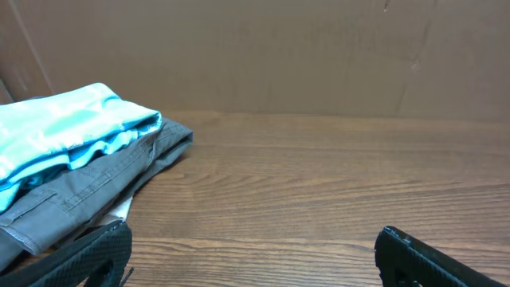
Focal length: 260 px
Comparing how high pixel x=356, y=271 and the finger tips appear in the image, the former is lower.
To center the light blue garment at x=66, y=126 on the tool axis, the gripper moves 234 mm to the left and 47 mm down.
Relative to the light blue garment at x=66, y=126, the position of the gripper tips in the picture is lower.
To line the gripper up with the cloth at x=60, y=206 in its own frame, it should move 189 mm to the left and 90 mm down.
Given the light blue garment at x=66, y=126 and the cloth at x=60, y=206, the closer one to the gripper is the cloth.
